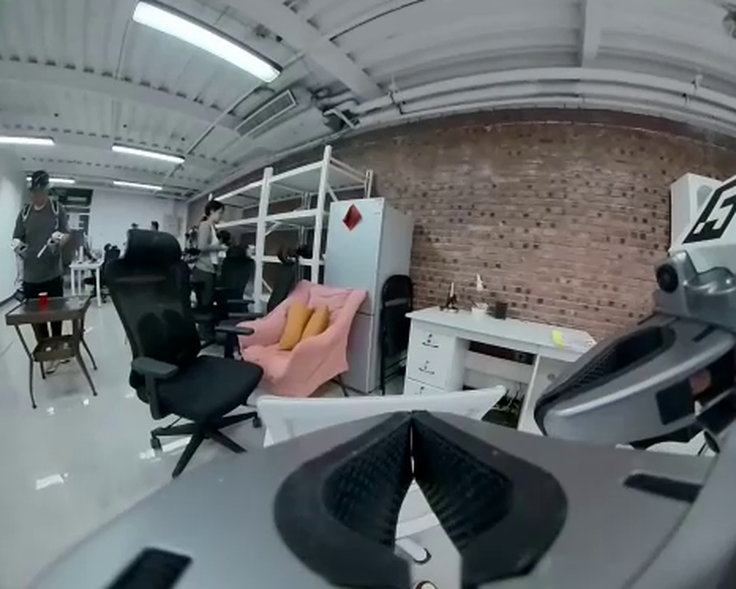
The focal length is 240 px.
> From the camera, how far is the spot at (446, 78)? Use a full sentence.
The spot at (446, 78) sits 1.68 metres from the camera.
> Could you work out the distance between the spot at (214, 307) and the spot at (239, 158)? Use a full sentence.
The real-world distance between the spot at (214, 307) and the spot at (239, 158) is approximately 3.52 metres.
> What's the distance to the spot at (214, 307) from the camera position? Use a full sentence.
The range from the camera to the spot at (214, 307) is 2.41 metres.
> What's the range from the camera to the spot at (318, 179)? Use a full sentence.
The distance between the camera and the spot at (318, 179) comes out to 2.32 metres.
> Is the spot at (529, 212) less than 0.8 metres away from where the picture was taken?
no
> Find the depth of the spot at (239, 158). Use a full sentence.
From the look of it, the spot at (239, 158) is 4.25 metres from the camera.
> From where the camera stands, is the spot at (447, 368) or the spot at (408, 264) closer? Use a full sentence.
Of the spot at (447, 368) and the spot at (408, 264), the lower depth value goes to the spot at (447, 368).
